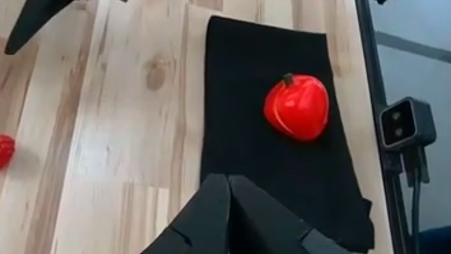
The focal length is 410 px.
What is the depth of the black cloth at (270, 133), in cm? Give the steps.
Real size ≈ 14.0 cm
Opposite edges: (204, 131), (344, 136)
Size in pixels = √((344 - 204)² + (136 - 131)²) = 140 px
Depth = focal length × real size / size in pixels = 410 × 14.0 / 140 = 41.0 cm
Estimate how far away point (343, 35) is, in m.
0.506
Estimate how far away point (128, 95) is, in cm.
38.4
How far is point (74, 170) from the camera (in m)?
0.341
